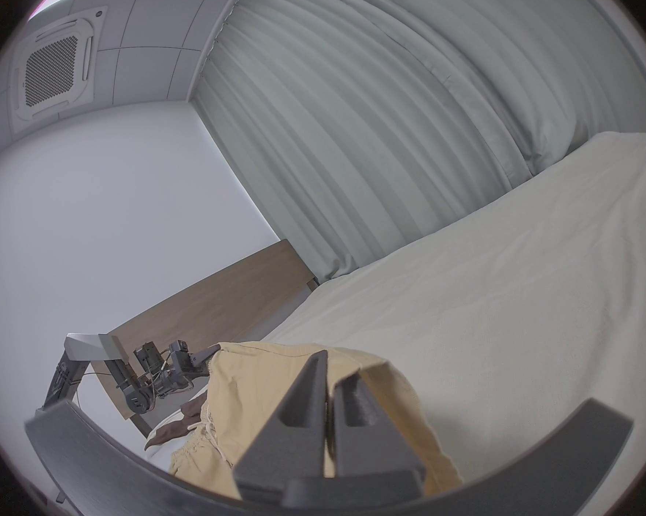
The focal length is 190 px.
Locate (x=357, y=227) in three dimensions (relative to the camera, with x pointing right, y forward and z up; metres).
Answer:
(0.219, 1.178, 0.192)

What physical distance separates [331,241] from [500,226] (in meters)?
0.996

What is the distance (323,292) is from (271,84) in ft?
4.805

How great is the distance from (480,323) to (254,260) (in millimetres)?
1279

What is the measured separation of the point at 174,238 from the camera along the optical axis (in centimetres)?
105.1

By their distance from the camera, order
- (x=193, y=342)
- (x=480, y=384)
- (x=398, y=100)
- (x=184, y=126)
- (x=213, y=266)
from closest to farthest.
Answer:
(x=480, y=384) → (x=398, y=100) → (x=193, y=342) → (x=213, y=266) → (x=184, y=126)

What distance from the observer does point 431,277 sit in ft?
1.608

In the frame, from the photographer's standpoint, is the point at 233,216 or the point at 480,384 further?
the point at 233,216

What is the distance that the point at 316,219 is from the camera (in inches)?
51.13

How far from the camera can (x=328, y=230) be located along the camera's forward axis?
4.242ft

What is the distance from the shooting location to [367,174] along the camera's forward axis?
3.194ft

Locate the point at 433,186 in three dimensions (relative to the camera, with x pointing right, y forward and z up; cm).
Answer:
(53.8, 80.9, 34.6)

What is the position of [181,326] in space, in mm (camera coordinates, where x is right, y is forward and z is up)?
(-746, 838, -362)

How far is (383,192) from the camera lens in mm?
971

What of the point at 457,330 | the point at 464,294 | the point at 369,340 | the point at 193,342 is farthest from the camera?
the point at 193,342

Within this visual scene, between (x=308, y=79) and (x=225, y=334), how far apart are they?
155.6cm

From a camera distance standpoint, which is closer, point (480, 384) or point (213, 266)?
point (480, 384)

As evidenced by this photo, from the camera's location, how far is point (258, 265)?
4.226 feet

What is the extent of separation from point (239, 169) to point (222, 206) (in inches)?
13.90

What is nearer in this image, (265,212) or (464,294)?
(464,294)

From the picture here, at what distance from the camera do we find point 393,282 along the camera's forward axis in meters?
0.650

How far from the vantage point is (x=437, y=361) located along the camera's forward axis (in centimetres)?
23.7

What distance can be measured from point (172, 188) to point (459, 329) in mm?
1728
